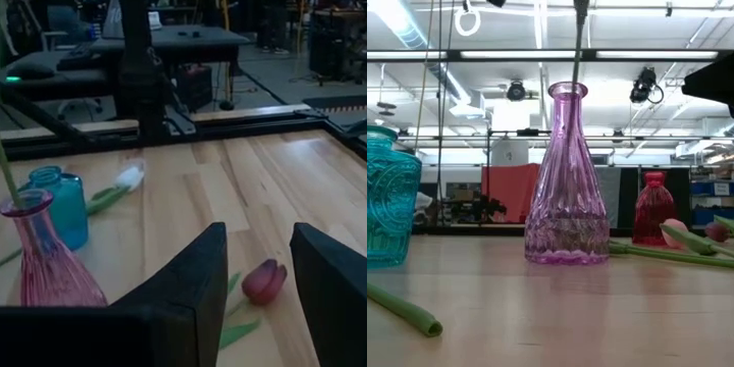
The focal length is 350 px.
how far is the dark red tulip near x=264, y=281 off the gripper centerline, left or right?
Right: 2.2 cm
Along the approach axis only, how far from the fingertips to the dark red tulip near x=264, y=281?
17.7 cm
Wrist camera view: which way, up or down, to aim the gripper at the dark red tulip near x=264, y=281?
Down
